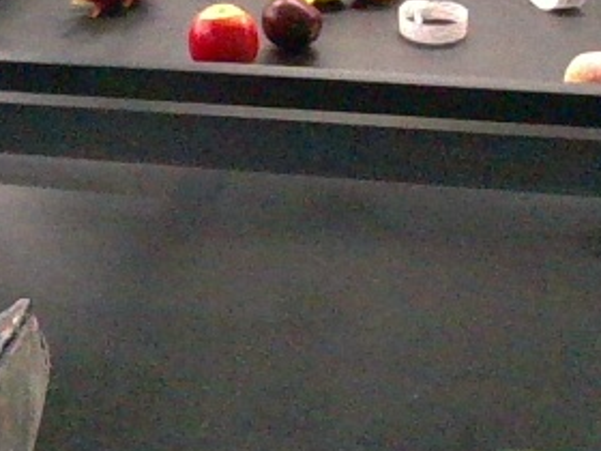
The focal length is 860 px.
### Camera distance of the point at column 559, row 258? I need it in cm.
80.2 cm

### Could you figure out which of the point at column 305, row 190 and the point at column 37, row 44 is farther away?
the point at column 37, row 44

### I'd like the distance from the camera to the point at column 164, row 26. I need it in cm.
122.7 cm

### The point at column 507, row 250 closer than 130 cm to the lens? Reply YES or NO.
YES

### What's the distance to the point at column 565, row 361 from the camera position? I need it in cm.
69.7 cm

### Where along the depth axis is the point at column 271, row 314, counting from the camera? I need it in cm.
75.0 cm

